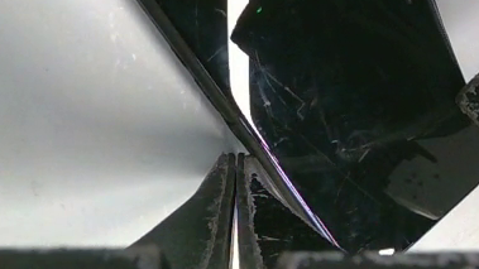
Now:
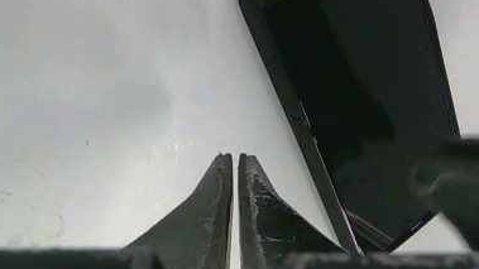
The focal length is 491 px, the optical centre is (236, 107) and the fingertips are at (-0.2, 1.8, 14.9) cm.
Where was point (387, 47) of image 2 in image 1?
[359, 7]
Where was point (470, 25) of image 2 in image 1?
out of view
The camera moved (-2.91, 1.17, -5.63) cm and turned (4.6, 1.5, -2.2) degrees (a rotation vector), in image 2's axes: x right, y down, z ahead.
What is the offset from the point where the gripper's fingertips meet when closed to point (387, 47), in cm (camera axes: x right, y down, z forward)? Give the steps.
Match in image 1: (359, 7)
Lens distortion: small
Corrected for the turn = (359, 7) rotated by (-4.6, -1.5, 2.2) degrees = (347, 52)
Parallax in x = 347 − 387 = -40 px
Pixels from centre = 347 − 236 = 111 px
Depth = (focal length × move right − pixels from centre × move ahead) / parallax = (491 × (-2.91) − 111 × (-5.63)) / (-40) = (-1428.81 − (-624.93)) / (-40) = -803.88 / (-40) = 20.1 cm
Right of the camera = (x − centre x) × depth / focal length = (387 − 236) × 20.1 / 491 = 6.2 cm
Down from the camera = (y − centre y) × depth / focal length = (47 − 107) × 20.1 / 491 = -2.5 cm
Offset = (right, down, depth) − fingertips = (6.2, -2.5, 20.1) − (-0.2, 1.8, 14.9) = (6.4, -4.3, 5.2) cm
Is that point where the fingertips would close? no
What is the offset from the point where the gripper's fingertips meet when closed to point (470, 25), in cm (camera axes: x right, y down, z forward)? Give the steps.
Match in image 1: out of view, so can't triangulate
Estimated depth ≈ 23.5 cm
Right of the camera ≈ 11.4 cm
Down from the camera ≈ -4.0 cm
Offset = (right, down, depth) − fingertips = (11.4, -4.0, 23.5) − (-0.2, 1.8, 14.9) = (11.6, -5.8, 8.6) cm
Is that point where the fingertips would close? no
